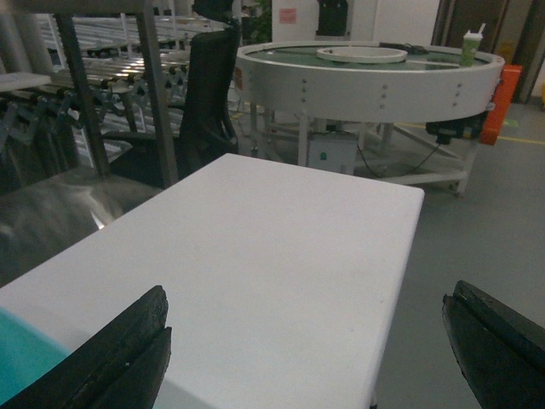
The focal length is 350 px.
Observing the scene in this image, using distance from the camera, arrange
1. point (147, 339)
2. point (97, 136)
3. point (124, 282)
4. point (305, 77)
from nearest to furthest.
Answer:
point (147, 339), point (124, 282), point (97, 136), point (305, 77)

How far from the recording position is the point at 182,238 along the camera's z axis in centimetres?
57.0

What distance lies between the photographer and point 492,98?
190.4 centimetres

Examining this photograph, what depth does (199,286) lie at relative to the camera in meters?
0.468

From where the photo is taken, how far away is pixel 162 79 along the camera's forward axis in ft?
3.433

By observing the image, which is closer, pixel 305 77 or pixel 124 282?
pixel 124 282

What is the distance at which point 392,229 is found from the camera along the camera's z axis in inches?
23.24

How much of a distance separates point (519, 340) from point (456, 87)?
73.05 inches

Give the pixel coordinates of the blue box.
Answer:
(21, 363)

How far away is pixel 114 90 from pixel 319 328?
5.302 ft

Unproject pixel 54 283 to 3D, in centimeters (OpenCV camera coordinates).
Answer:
(-31.1, 9.6, 46.9)

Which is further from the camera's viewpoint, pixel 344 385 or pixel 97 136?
pixel 97 136

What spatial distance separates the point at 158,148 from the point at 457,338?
1170 mm

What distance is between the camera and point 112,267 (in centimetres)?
50.3

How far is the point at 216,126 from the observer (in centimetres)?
152.6

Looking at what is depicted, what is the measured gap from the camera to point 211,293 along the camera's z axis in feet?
1.503

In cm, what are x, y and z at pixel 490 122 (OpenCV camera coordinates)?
(116.8, -50.9, 190.9)

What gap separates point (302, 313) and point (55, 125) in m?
1.461
